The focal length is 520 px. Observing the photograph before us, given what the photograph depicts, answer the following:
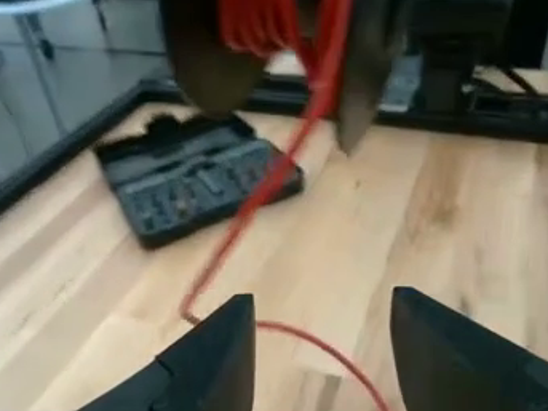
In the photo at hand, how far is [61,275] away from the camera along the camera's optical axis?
417 millimetres

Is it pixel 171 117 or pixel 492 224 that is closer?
pixel 492 224

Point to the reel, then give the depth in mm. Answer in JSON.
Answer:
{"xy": [286, 8], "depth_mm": 97}

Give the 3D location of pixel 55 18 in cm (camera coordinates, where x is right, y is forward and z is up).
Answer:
(-163.2, 389.6, 138.8)

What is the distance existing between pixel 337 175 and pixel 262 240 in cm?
11.5

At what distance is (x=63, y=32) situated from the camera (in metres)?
3.638

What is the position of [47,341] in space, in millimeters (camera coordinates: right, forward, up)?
(-161, 361, -96)

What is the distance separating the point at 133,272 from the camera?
41.3cm

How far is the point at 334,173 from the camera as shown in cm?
50.3

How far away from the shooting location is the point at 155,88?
2.182 ft

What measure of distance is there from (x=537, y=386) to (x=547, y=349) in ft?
0.967

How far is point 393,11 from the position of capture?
3.88 inches

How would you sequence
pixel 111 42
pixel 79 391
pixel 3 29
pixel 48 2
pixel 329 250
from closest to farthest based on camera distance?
pixel 79 391 → pixel 329 250 → pixel 48 2 → pixel 111 42 → pixel 3 29

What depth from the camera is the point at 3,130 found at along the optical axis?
250.0 cm

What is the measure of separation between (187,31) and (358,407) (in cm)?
25.9

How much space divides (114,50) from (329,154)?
305.6 centimetres

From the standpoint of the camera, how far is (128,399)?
61 mm

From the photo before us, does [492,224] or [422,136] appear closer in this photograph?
[492,224]
